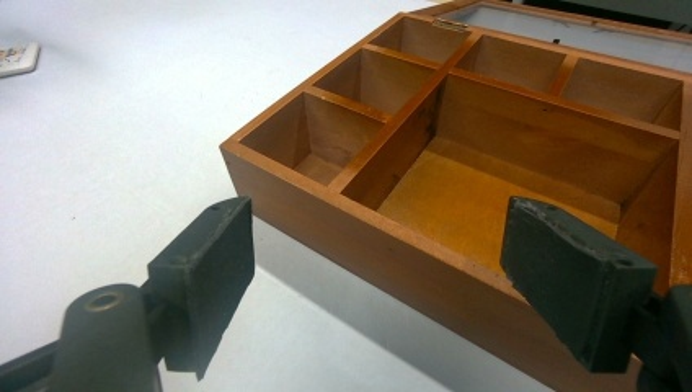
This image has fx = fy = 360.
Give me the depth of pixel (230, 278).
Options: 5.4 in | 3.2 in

3.2 in

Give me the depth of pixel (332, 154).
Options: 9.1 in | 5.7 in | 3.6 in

9.1 in

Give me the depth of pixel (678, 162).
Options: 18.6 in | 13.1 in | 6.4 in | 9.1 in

6.4 in

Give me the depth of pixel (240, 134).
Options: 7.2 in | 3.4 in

7.2 in

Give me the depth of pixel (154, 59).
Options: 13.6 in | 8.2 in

13.6 in

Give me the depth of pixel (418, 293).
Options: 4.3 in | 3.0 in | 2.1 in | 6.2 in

6.2 in

